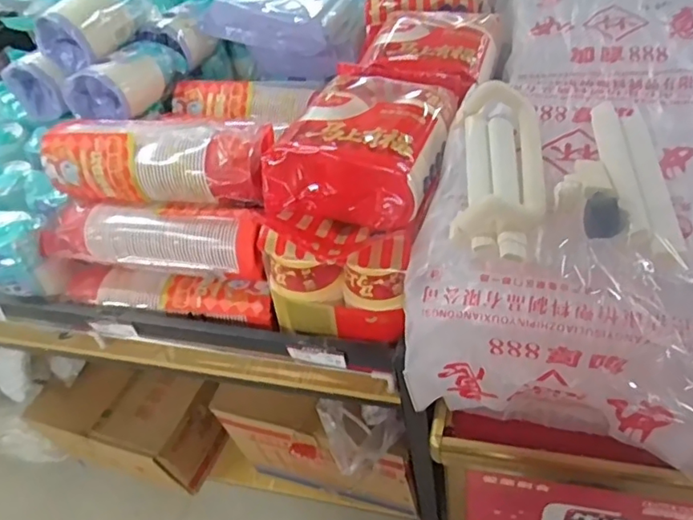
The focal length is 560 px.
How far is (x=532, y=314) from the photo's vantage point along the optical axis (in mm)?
607

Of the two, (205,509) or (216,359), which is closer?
(216,359)

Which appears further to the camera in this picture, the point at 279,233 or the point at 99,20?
the point at 99,20

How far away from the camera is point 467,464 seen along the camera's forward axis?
887mm

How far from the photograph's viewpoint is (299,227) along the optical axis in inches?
33.53

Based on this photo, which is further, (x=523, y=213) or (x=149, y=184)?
(x=149, y=184)

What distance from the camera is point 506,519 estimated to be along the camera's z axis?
1.066 meters

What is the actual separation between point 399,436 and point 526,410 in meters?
0.285

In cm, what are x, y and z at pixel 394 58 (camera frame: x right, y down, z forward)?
(8.6, -34.9, 98.7)

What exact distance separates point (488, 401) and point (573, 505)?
420mm

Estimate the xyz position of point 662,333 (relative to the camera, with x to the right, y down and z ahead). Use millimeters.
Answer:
(333, 77, 552)

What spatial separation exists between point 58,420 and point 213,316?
69.9 centimetres

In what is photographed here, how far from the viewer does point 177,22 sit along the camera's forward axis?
130.4 cm

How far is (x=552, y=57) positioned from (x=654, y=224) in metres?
0.429

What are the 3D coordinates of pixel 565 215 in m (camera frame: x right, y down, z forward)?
(0.274, -0.056, 0.675)

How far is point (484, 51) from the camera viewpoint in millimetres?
1018

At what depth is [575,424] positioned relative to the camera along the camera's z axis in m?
0.809

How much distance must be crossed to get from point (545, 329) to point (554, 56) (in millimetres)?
555

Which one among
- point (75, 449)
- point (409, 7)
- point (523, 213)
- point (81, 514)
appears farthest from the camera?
point (81, 514)

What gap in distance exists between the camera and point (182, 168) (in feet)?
3.039

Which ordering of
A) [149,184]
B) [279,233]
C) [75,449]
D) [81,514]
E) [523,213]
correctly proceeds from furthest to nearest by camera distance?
[81,514]
[75,449]
[149,184]
[279,233]
[523,213]

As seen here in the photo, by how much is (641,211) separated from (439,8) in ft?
2.348

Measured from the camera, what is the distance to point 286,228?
81.6cm
